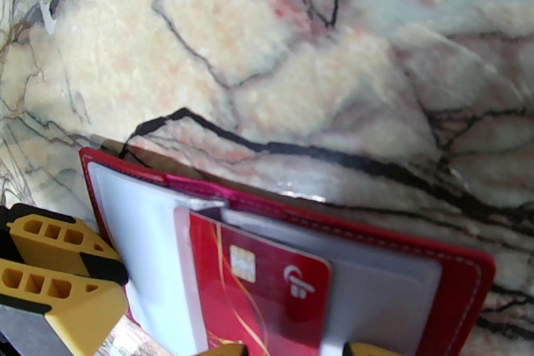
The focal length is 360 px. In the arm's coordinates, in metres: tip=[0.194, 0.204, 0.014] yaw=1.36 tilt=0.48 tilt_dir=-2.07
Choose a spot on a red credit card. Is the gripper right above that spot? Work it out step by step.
Red credit card: pixel (262, 291)
Where the gripper would land: (315, 318)
Gap right in the image ~ -0.017 m
Gap up in the image ~ 0.003 m
Image right, in the arm's axes = (cos(yaw), sin(yaw)) = (cos(1.36), sin(1.36)) = (0.209, 0.978)
Image up, in the arm's axes = (-sin(yaw), cos(yaw)) = (-0.978, 0.209)
Move = gap right * image right + gap up * image up = -0.017 * (0.209, 0.978) + 0.003 * (-0.978, 0.209) = (-0.006, -0.016) m
Target = tip + move = (0.194, 0.204) + (-0.006, -0.016) = (0.188, 0.188) m
Length of the move = sqrt((-0.006)**2 + (-0.016)**2) = 0.017 m
Lined up (within 0.02 m)? 0.017 < 0.02, so yes
